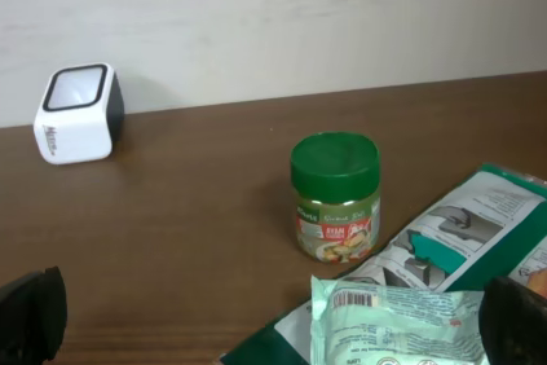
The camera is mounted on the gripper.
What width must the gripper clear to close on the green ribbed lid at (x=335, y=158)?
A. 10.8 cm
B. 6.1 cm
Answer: B
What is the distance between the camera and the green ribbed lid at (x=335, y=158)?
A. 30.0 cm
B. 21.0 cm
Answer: A
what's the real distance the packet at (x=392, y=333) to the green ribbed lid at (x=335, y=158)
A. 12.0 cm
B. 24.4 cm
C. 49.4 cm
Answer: A
